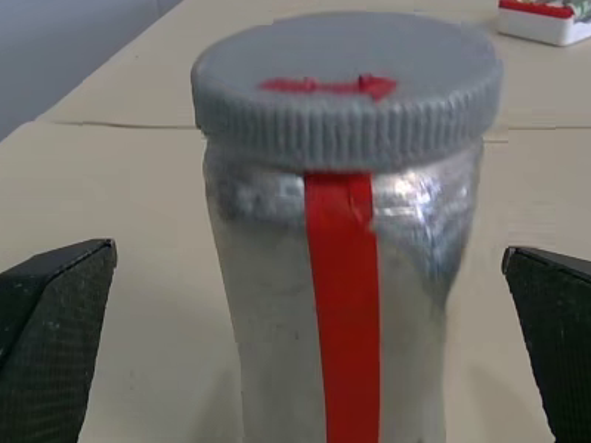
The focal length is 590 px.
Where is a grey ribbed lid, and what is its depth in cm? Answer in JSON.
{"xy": [306, 127], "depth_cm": 7.3}
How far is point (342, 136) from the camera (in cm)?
7.3
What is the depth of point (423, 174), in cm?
7.8
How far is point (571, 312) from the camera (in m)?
0.081
